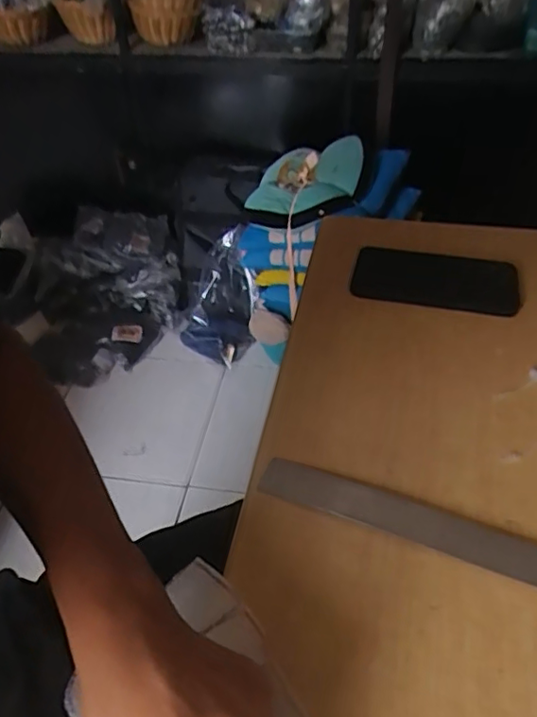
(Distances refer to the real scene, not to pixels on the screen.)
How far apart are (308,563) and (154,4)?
4.289ft

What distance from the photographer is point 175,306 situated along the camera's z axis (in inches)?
63.67

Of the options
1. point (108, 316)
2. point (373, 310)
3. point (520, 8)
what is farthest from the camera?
point (108, 316)

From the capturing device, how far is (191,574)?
33.5 centimetres

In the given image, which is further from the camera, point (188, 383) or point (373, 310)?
point (188, 383)

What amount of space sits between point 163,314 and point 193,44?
2.266 ft

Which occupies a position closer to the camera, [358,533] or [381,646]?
[381,646]

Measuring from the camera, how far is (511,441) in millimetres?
424

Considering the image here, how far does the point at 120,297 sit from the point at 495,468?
1.41 metres

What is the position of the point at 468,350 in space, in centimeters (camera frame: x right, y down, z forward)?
(17.1, -0.7, 48.9)

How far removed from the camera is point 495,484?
39.6cm

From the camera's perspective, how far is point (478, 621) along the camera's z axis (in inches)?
13.04

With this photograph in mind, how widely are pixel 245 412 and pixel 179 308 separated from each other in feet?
1.19

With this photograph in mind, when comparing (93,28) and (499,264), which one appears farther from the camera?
(93,28)

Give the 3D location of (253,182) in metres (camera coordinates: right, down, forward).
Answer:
(-0.039, -0.473, 1.529)

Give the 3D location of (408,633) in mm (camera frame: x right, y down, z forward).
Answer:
(81, 158, 328)

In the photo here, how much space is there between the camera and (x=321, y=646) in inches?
12.72

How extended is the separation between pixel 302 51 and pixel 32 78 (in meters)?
0.69

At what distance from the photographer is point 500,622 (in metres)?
0.33

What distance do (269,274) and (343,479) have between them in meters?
1.03

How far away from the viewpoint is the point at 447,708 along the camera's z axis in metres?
0.30

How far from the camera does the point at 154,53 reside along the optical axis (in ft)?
4.46

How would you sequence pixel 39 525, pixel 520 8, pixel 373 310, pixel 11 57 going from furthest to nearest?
pixel 11 57, pixel 520 8, pixel 373 310, pixel 39 525
